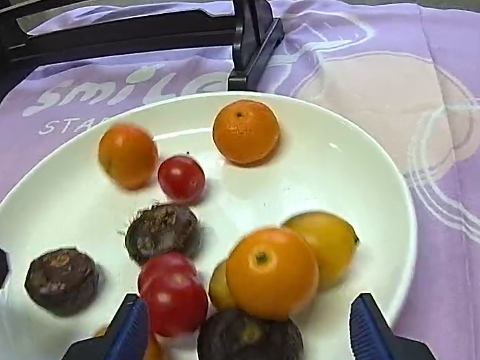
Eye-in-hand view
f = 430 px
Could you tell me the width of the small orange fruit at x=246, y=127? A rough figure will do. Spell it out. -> four centimetres
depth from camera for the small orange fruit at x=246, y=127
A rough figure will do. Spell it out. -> twenty-eight centimetres
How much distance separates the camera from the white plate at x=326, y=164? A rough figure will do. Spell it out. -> twenty-seven centimetres
